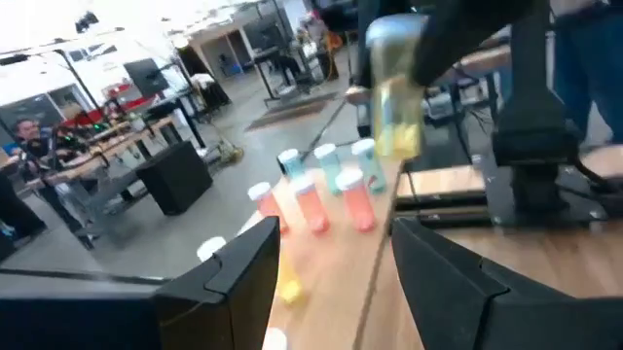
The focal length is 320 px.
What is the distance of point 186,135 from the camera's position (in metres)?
4.17

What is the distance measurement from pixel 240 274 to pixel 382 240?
0.835 ft

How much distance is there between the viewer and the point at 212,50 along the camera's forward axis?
4771mm

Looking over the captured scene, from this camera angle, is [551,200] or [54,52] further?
[54,52]

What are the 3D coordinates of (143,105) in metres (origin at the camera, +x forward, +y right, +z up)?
(3.557, -1.929, 0.819)

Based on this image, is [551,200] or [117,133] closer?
[551,200]

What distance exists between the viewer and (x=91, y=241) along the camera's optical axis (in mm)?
3167

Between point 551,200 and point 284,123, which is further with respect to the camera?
point 284,123

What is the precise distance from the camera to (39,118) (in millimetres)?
3104

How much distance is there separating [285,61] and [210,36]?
1187 mm

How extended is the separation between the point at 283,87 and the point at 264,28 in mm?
1008

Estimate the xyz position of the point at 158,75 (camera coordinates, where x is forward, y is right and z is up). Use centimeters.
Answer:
(375.7, -186.2, 122.7)

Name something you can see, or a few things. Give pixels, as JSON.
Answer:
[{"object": "yellow medicine bottle", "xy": [395, 92]}]

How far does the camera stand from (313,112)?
4350 millimetres

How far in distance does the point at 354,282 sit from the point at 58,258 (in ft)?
12.76

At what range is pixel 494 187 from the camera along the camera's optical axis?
484mm

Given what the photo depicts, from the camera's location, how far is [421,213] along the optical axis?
511mm

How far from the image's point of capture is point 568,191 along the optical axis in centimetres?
38.9
